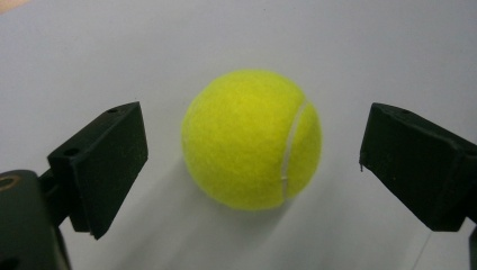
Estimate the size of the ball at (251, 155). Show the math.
Actual size ≈ 5.9 cm
Endpoints: (251, 70), (251, 209)
Size in pixels = 209 - 70 = 139 px
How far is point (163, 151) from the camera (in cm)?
14.4
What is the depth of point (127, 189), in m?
0.08
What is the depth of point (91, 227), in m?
0.07
